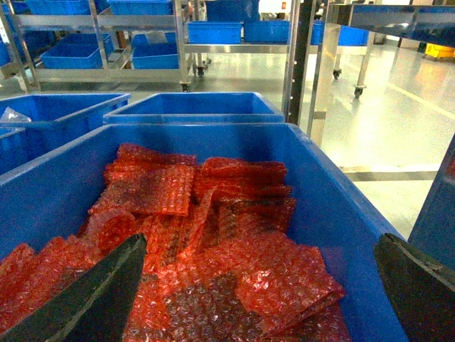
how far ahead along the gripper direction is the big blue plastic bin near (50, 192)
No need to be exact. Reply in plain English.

Along the tool axis, the big blue plastic bin near (50, 192) sits beyond the tool tip by 0.20m.

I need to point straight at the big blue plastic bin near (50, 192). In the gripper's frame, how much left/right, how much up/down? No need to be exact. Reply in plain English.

The in-plane displacement from the gripper axis to the big blue plastic bin near (50, 192) amounts to 0.23m to the left and 0.12m down.

